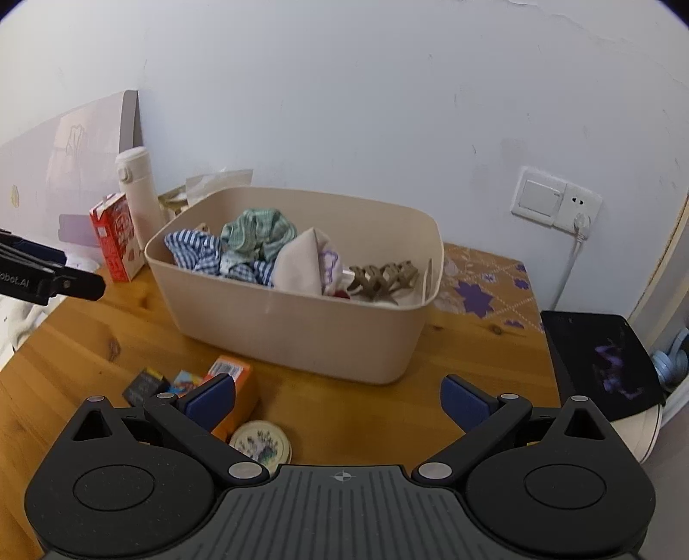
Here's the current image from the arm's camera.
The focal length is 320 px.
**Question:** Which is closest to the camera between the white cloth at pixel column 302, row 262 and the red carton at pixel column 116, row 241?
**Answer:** white cloth

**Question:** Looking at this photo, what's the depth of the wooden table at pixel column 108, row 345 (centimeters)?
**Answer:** 32.2

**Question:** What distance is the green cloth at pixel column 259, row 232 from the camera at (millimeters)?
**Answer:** 311

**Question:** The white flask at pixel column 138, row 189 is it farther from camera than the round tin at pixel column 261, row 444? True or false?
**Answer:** true

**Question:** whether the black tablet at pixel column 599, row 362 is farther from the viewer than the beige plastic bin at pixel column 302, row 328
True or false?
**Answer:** true

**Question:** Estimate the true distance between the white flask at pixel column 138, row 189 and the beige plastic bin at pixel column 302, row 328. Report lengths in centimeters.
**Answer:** 38.7

